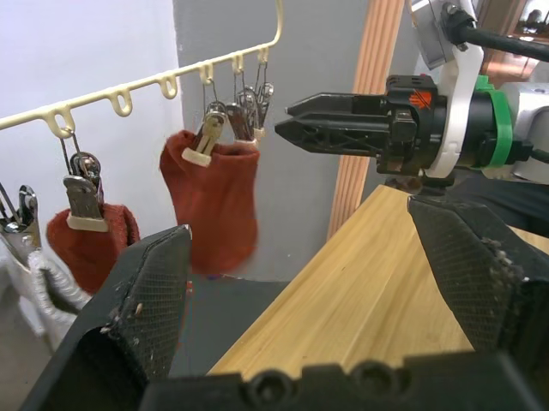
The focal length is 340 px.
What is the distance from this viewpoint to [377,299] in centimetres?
39.1

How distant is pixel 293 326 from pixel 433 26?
27.9 centimetres

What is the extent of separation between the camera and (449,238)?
0.08 m

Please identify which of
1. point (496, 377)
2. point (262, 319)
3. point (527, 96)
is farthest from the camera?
point (262, 319)

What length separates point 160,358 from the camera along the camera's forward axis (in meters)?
0.07

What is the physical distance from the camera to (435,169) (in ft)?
0.67

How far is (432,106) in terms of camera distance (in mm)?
194

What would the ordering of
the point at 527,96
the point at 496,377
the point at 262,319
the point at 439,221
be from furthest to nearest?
the point at 262,319, the point at 527,96, the point at 439,221, the point at 496,377

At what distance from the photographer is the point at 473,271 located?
74 mm

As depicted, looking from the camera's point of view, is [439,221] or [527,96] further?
[527,96]

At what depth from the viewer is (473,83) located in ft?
0.60

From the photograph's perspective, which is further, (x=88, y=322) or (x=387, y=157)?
(x=387, y=157)

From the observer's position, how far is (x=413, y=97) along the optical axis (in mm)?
198

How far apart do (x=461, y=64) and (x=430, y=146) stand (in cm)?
4.6

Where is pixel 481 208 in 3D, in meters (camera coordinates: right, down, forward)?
(0.050, 0.001, 0.083)

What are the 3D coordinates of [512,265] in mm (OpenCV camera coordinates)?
(45, 12, 63)

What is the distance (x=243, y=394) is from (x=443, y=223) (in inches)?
2.52

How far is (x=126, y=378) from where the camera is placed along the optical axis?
6.5cm

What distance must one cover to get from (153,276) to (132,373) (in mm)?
21

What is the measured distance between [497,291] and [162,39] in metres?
0.91

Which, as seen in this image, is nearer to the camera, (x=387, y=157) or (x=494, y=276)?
(x=494, y=276)

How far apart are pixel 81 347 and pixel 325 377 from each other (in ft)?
0.14

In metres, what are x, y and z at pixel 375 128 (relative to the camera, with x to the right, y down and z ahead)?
(0.056, -0.043, 0.195)
